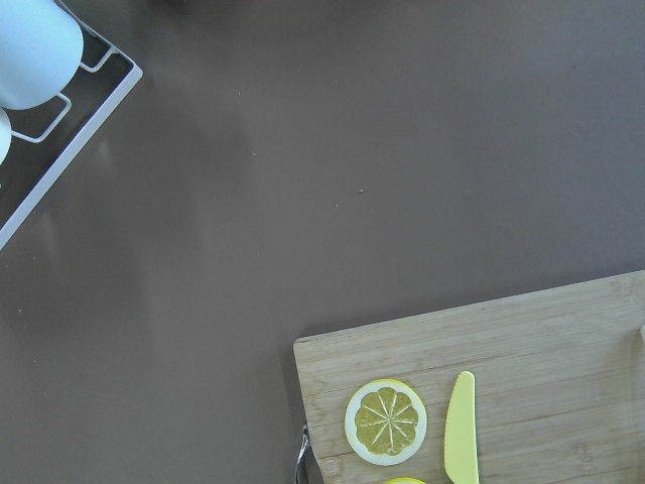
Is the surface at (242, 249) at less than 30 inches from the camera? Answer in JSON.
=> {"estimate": true}
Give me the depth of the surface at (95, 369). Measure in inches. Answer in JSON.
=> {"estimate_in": 14.3}
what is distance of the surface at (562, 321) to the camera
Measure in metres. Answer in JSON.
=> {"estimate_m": 0.338}
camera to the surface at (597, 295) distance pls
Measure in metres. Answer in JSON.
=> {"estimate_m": 0.339}
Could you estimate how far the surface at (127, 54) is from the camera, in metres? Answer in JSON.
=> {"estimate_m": 0.395}
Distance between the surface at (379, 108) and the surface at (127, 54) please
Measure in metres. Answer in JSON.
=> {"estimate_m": 0.217}
